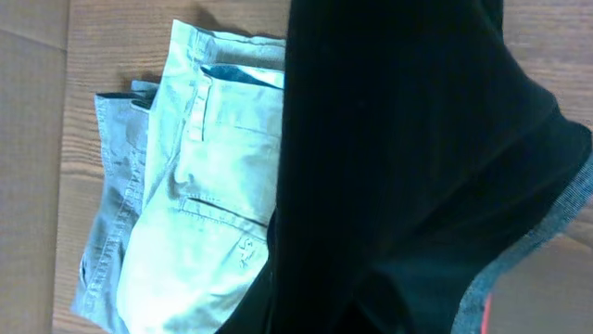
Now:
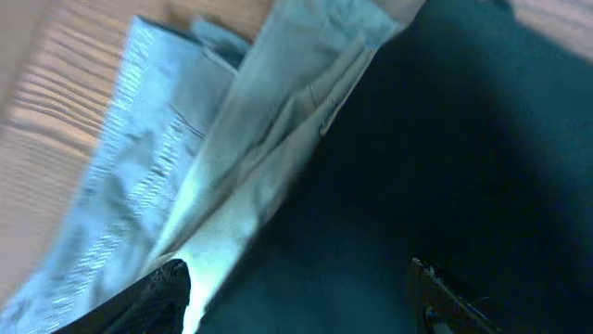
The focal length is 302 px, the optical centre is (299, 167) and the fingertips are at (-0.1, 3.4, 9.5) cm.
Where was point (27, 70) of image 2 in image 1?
[62, 140]
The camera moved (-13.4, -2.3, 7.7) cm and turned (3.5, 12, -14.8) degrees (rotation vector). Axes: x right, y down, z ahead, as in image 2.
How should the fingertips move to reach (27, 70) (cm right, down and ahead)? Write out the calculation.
Match in image 1: (62, 140)
Lens distortion: small
Without the rotation = (62, 140) rotated by (-3.5, -12, 14.8) degrees = (-41, 73)
Shift in x = -41 − 27 = -68 px
Pixels from centre = -41 − 299 = -340 px
Depth = (focal length × move right − pixels from centre × move ahead) ÷ shift = (302 × (-13.4) − (-340) × 7.7) ÷ (-68) = (-4046.8 − (-2618)) ÷ (-68) = -1428.8 ÷ (-68) = 21.0 cm
Right of the camera ≈ -19.2 cm
Down from the camera ≈ -6.8 cm
Offset = (right, down, depth) − fingertips = (-19.2, -6.8, 21.0) − (-0.1, 3.4, 9.5) = (-19.1, -10.2, 11.5) cm
If I closed now, would that point be between the fingertips? no
